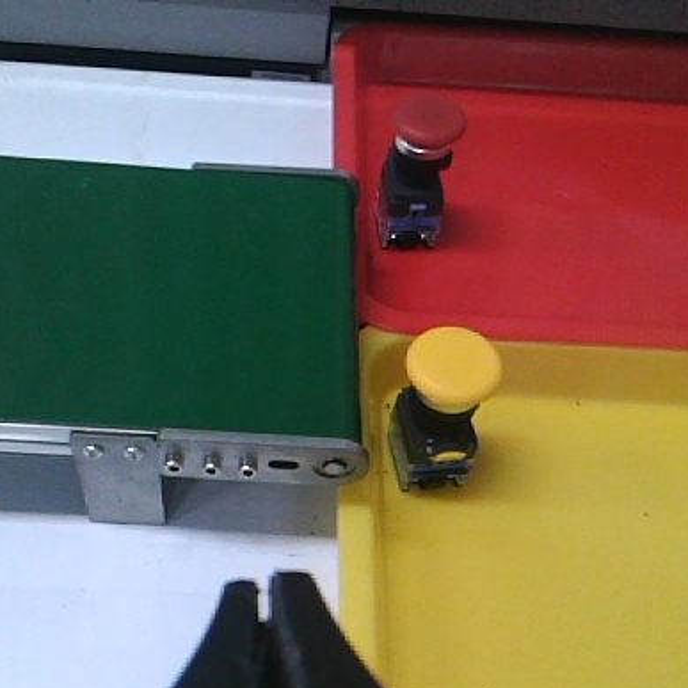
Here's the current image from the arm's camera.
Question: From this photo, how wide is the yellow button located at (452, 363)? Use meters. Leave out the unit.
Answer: 0.036

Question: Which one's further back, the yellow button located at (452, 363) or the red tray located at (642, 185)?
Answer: red tray

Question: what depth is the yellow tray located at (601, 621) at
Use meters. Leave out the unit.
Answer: 0.361

